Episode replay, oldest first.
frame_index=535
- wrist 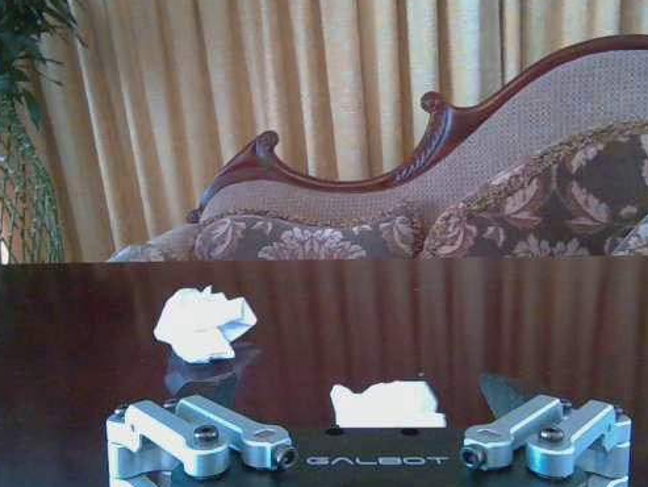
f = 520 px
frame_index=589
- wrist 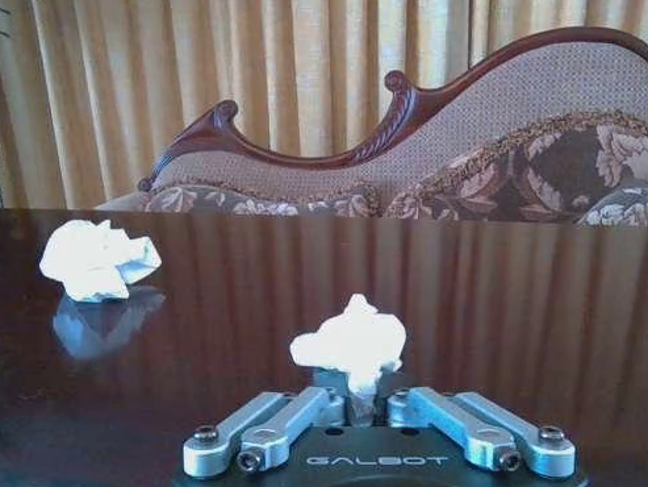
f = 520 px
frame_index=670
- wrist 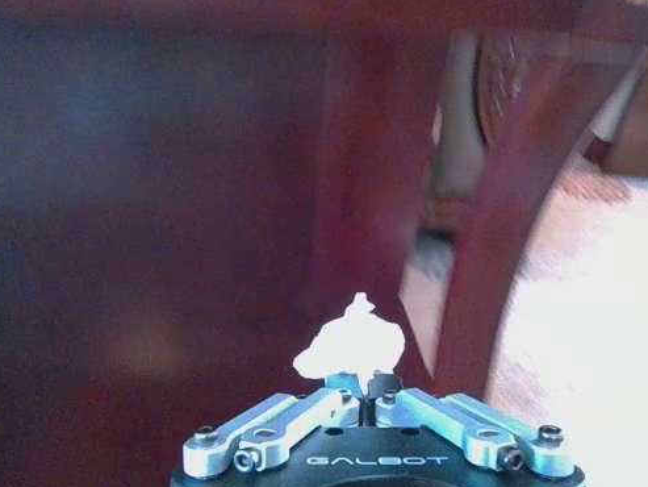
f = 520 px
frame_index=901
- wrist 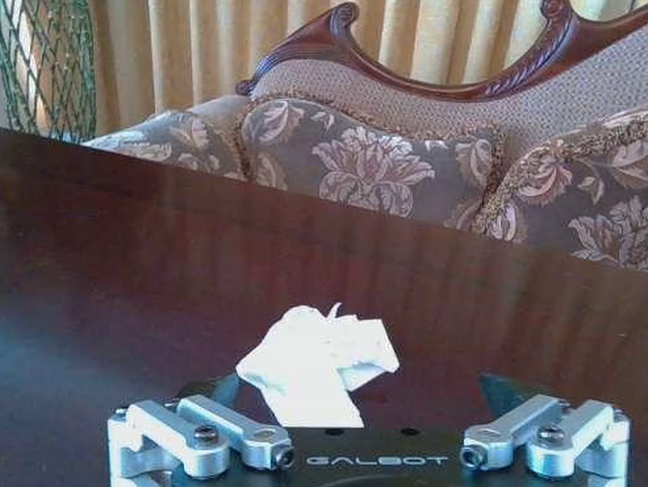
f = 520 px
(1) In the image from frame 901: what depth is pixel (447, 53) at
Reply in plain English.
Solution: I'd say 1.90 m.
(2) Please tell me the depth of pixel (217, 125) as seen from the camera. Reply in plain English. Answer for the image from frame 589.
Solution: Estimated at 1.71 m.
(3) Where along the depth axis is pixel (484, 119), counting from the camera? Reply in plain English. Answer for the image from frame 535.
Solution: The camera is 1.56 m from pixel (484, 119).
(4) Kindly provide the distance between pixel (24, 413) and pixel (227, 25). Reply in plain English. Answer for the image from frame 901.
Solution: 2.22 m or so.
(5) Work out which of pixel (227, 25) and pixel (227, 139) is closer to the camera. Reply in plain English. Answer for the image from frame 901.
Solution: Pixel (227, 139), I think.
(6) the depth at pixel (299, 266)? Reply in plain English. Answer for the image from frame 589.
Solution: Its depth is about 0.38 m.
